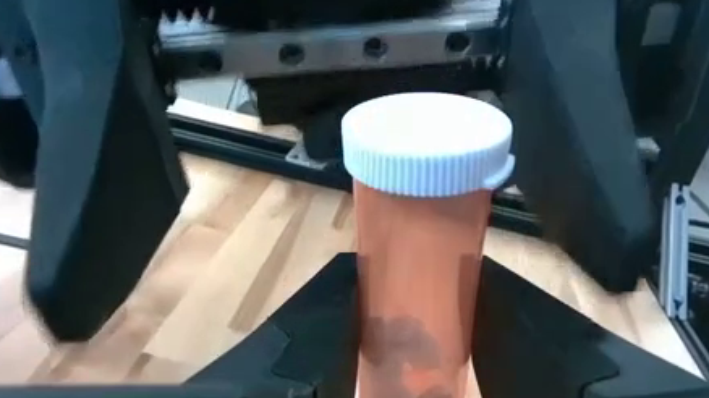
> Let me check the distance from the pink-orange medicine bottle @ (413, 279) to pixel (190, 322). (Unit: centimeters) Answer in JSON.
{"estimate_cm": 35.6}
> The pink-orange medicine bottle @ (413, 279) is how far from the camera in centimeters? Answer in JSON.
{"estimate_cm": 7.9}
> I need to know: is pixel (190, 322) nearer the camera than pixel (538, 327) is? Answer in JSON.
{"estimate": false}
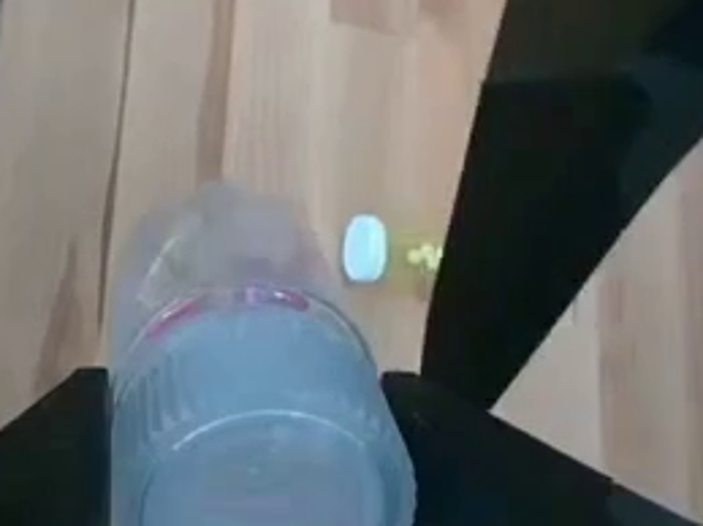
> Let me check the distance from pixel (242, 1) to the bottle @ (248, 435). (Unit: centimeters) Answer in JSON.
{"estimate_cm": 32.4}
> The bottle @ (248, 435) is how far from the camera in centimeters? Answer in JSON.
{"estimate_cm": 8.9}
> I need to know: is pixel (636, 394) nearer the camera than pixel (23, 367) is? Answer in JSON.
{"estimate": false}
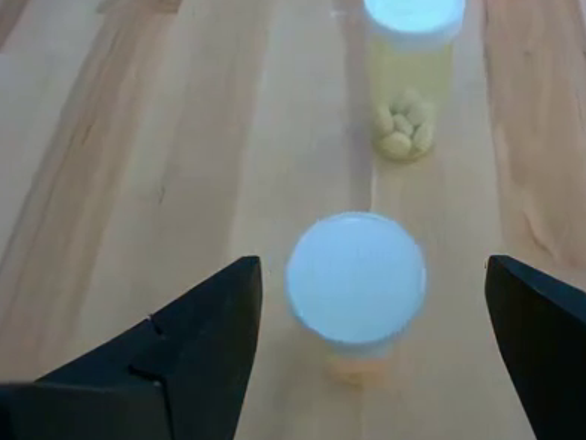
> Let me check the distance from the white-capped bottle @ (355, 282) to pixel (254, 313). (Unit: centimeters) Answer in JSON.
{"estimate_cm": 2.2}
> Pixel (105, 306) is how far from the camera in centimeters? Answer in JSON.
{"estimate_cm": 15.9}
> I need to know: is the yellow-pill bottle @ (413, 45) nearer the camera than pixel (234, 284) is? Answer in JSON.
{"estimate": false}
